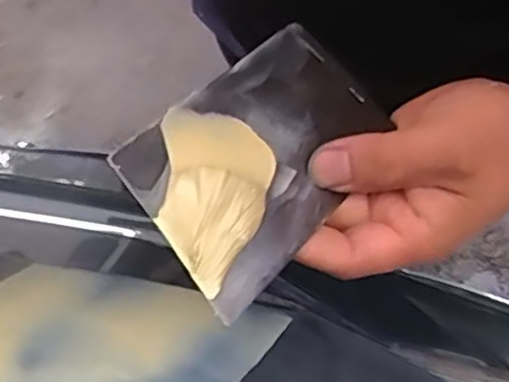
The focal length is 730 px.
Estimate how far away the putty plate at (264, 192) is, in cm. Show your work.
Edges: (167, 242), (363, 92)
True size ≈ 9.9 cm
Size in the image = √((363 - 167)² + (242 - 92)²) = 247 px
Distance = focal length × true size / size in the image = 730 × 9.9 / 247 = 29.3 cm
